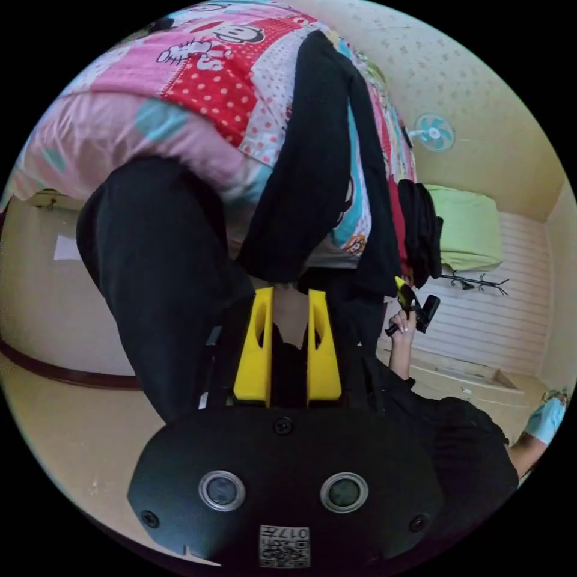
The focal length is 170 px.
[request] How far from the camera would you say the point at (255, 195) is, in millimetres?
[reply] 208 mm
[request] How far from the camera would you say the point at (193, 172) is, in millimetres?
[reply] 154 mm
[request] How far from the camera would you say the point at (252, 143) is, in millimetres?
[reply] 150 mm
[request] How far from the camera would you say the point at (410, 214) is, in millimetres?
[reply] 469 mm
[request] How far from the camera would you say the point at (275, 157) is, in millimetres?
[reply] 175 mm
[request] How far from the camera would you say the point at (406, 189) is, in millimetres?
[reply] 476 mm
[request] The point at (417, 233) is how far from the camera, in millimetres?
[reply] 460 mm
